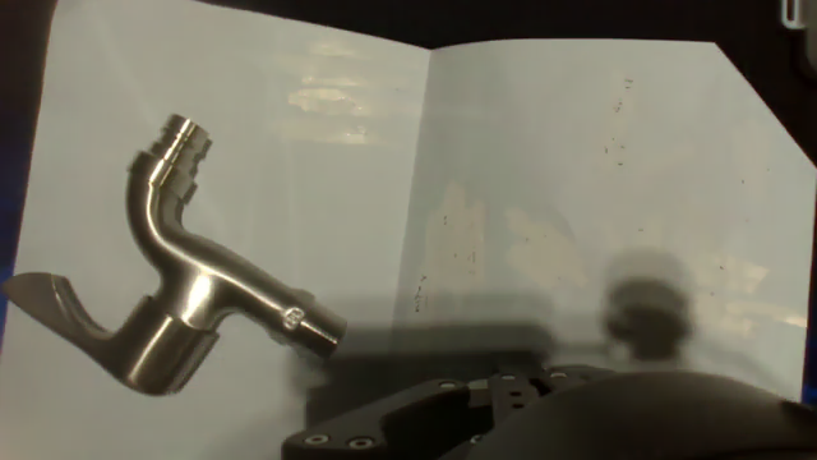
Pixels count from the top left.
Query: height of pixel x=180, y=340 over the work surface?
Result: 0.7 inches
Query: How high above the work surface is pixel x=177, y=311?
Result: 0.7 inches
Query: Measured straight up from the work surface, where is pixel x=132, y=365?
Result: 0.9 inches
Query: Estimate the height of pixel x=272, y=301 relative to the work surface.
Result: 0.6 inches
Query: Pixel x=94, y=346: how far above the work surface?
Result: 0.7 inches
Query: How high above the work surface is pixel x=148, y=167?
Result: 0.6 inches
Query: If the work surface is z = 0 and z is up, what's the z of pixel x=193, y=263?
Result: 0.7 inches
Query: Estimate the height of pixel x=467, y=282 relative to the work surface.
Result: 0.0 inches
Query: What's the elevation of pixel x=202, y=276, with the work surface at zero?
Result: 0.7 inches
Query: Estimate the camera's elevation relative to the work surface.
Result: 9.7 inches
